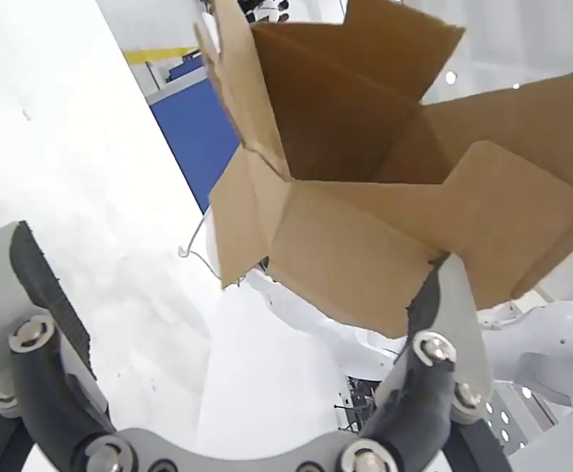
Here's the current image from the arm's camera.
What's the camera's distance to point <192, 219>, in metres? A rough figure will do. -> Its depth is about 0.58 metres.
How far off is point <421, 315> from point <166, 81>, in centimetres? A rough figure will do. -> That's roughly 328 centimetres.
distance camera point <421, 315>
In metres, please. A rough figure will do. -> Approximately 0.10 metres.
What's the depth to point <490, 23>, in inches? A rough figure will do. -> Point <490, 23> sits about 203 inches away.
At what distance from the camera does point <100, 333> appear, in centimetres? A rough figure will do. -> 28 centimetres, roughly.
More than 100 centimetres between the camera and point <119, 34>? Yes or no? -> Yes
